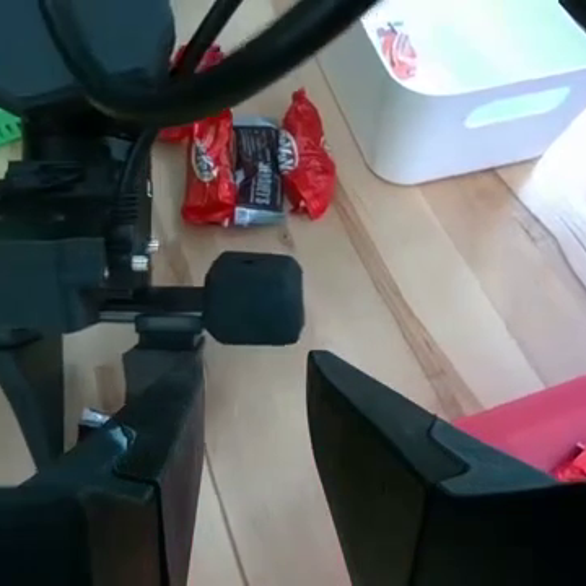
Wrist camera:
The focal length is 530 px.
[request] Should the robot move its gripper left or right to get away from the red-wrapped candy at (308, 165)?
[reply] left
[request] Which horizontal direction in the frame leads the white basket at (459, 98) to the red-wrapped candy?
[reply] left
